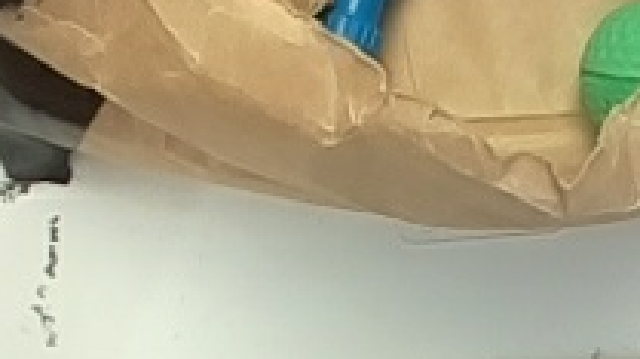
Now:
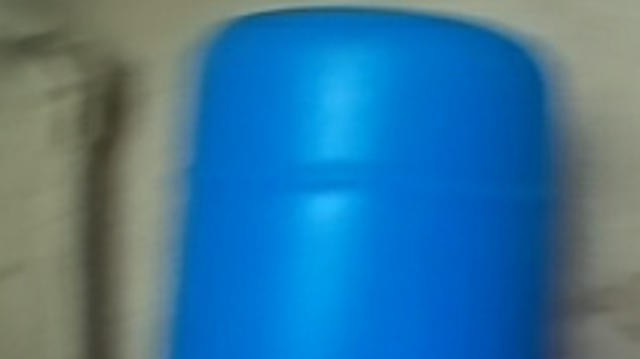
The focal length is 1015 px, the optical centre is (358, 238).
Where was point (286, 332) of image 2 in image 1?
out of view
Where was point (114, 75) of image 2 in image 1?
out of view
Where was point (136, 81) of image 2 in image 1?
out of view
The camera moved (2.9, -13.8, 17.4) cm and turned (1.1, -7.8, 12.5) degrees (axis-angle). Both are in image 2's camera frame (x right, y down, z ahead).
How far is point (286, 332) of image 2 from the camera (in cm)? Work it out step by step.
Same point in image 1: out of view, so can't triangulate
Estimated depth ≈ 7.8 cm
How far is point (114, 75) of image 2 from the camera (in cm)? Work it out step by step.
Same point in image 1: out of view, so can't triangulate
Estimated depth ≈ 11.7 cm
